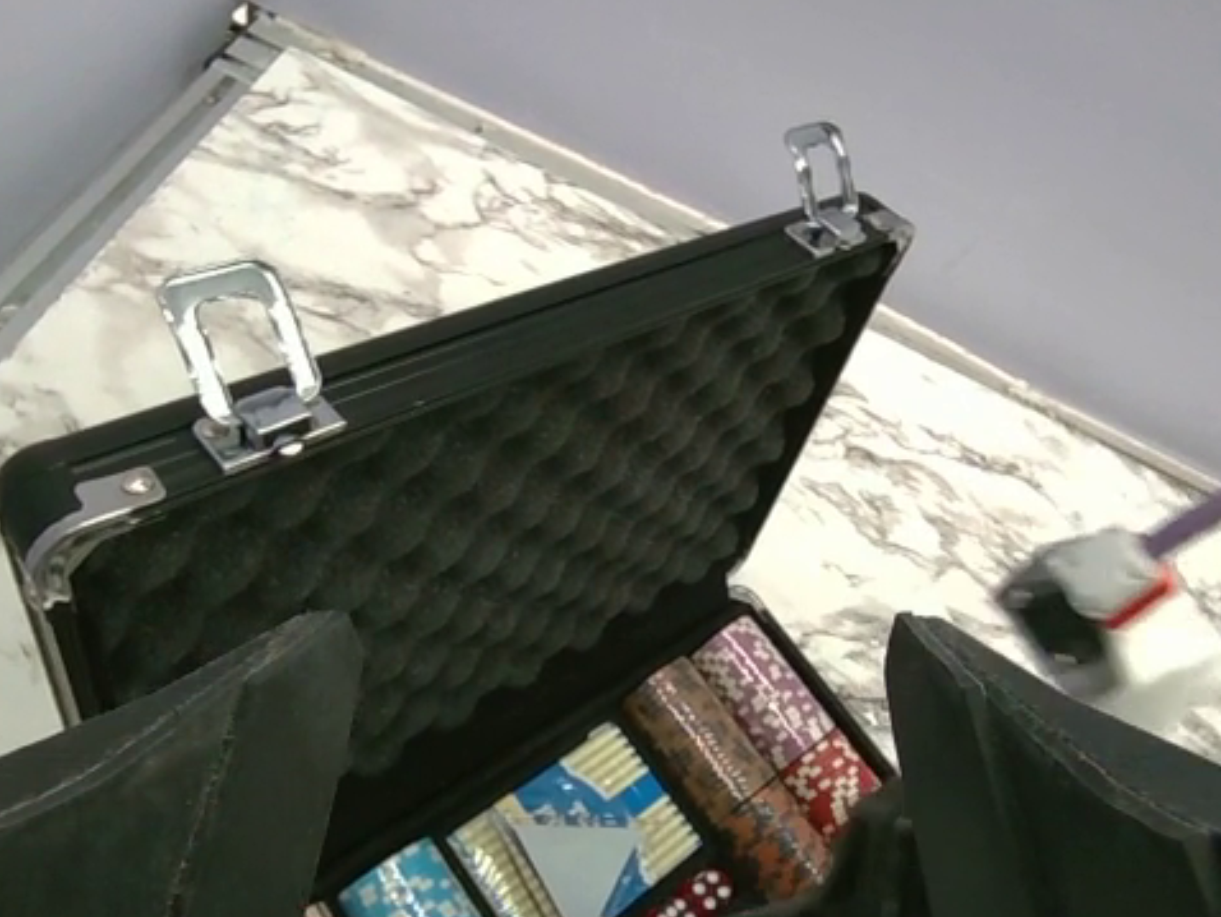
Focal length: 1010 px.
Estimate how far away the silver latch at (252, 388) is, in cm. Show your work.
Real size ≈ 4.0 cm
Endpoints: (202, 271), (282, 456)
Apparent size = sqrt((282 - 202)^2 + (456 - 271)^2) = 202 px
Depth = focal length * real size / apparent size = 1010 * 4.0 / 202 = 20.0 cm
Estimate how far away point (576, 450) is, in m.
0.33
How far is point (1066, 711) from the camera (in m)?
0.10
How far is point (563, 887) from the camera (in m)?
0.39
